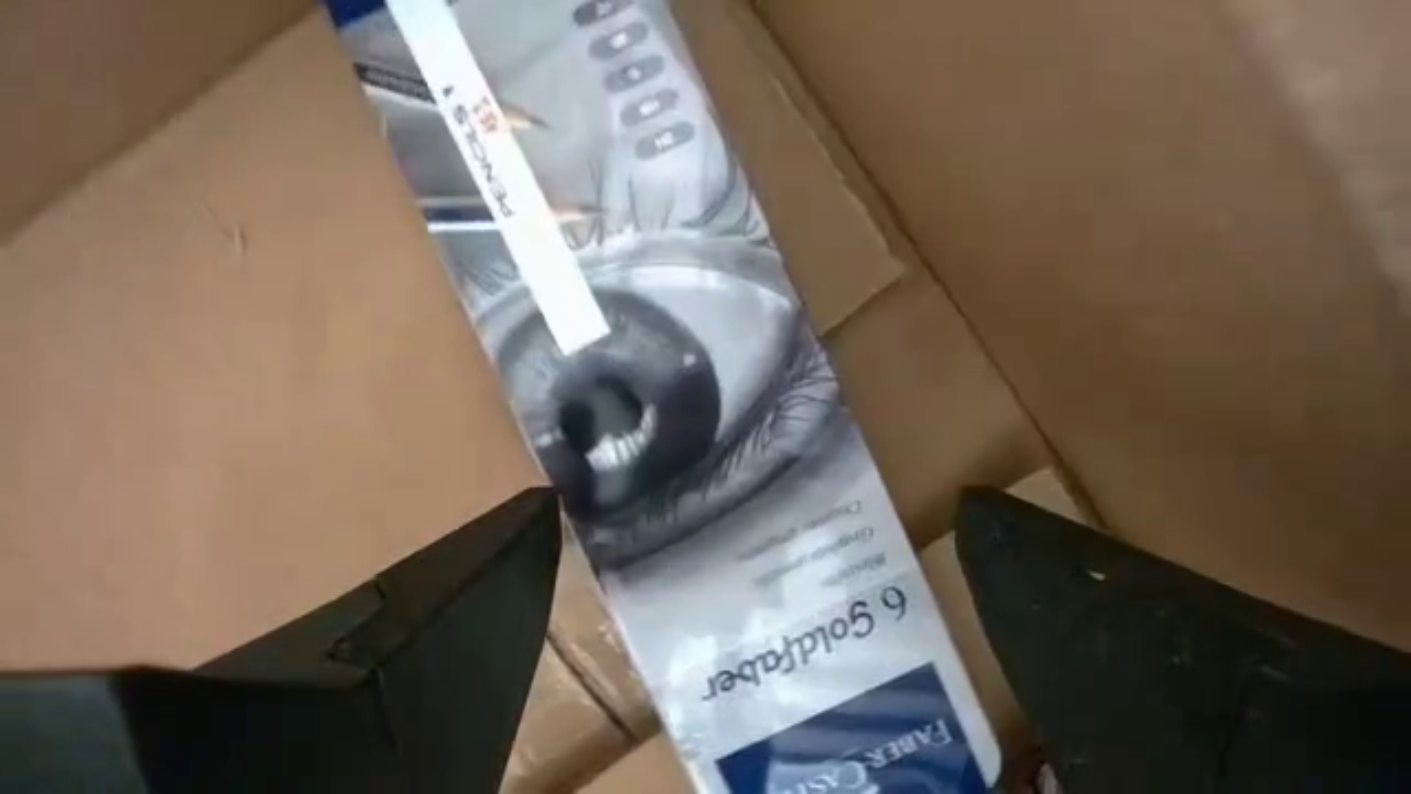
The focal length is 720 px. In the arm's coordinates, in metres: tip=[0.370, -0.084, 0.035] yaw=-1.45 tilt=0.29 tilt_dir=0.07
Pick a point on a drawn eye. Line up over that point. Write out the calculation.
Drawn eye: at (706, 473)
Spot straight below the gripper: (765, 506)
Offset right in the picture ≈ -0.009 m
Offset up in the picture ≈ 0.005 m
Picture right, in the arm's axes = (cos(yaw), sin(yaw)) = (cos(-1.45), sin(-1.45)) = (0.121, -0.993)
Picture up, in the arm's axes = (-sin(yaw), cos(yaw)) = (0.993, 0.121)
Move = offset right × picture right + offset up × picture up = -0.009 × (0.121, -0.993) + 0.005 × (0.993, 0.121) = (0.004, 0.010) m
Goal = tip + move = (0.370, -0.084) + (0.004, 0.010) = (0.374, -0.074) m
Distance to move = √(0.004² + 0.010²) = 0.011 m
Lined up before the move (within 0.02 m)? 0.011 < 0.02, so yes
